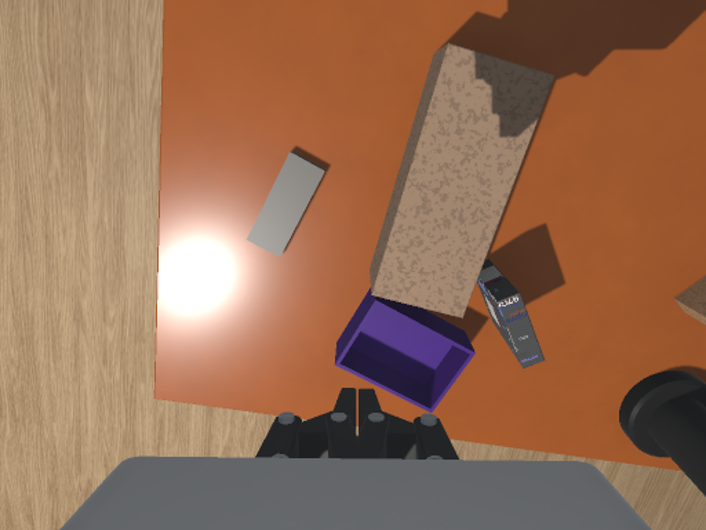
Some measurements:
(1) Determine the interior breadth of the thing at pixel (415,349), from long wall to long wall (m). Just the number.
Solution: 0.064
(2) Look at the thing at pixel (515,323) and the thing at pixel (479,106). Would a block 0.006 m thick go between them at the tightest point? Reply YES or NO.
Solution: YES.
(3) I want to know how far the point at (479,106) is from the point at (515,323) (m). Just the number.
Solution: 0.157
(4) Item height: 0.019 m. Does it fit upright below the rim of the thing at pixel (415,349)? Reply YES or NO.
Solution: YES.
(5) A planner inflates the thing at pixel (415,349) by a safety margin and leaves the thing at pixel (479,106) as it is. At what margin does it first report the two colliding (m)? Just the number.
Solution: 0.011
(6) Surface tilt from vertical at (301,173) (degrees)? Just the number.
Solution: 90
